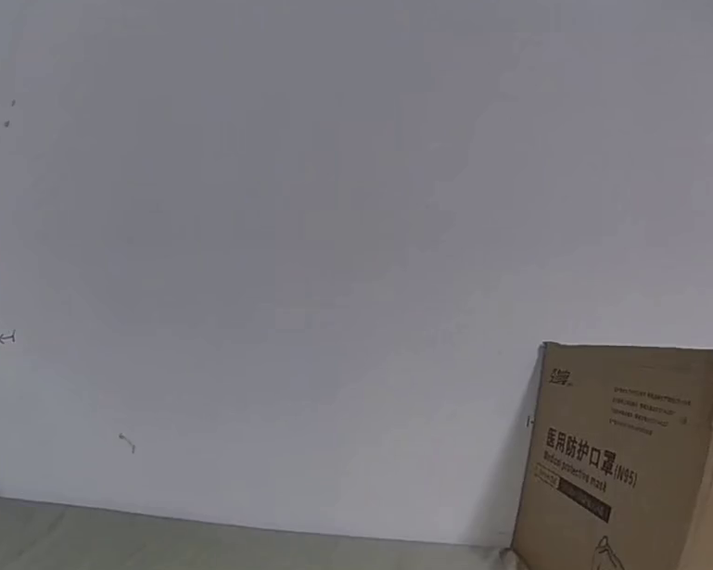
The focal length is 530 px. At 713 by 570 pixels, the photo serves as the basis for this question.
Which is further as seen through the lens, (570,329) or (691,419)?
(570,329)

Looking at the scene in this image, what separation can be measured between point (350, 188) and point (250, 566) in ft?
2.650

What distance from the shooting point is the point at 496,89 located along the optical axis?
1221mm

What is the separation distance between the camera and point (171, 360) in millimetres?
1098

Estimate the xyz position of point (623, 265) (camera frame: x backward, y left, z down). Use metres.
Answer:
(-1.195, -0.640, -0.080)

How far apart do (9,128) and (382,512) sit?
1311 millimetres

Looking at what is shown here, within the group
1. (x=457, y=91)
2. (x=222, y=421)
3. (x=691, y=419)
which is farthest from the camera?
(x=457, y=91)

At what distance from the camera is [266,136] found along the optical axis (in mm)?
1171

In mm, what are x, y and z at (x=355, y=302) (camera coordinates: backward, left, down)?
(-1144, 2, 37)

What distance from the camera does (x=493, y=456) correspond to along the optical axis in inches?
44.57

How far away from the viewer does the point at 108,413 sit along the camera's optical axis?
107.0cm

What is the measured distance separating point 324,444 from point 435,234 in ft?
1.717

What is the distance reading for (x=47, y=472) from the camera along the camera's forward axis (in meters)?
1.037

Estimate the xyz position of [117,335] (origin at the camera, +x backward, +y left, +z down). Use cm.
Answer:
(-109.5, 52.8, 9.1)

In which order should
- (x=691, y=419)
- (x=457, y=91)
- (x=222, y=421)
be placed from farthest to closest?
(x=457, y=91), (x=222, y=421), (x=691, y=419)

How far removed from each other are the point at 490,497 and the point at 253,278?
730 millimetres

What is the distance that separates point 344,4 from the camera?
1.224 m

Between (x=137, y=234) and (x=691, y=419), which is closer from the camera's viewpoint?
(x=691, y=419)

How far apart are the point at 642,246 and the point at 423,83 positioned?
0.645m

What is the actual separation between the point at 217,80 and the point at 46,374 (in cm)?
78.1

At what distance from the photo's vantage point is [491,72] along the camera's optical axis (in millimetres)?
1226

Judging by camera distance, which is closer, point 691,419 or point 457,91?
point 691,419

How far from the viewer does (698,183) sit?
1.242m
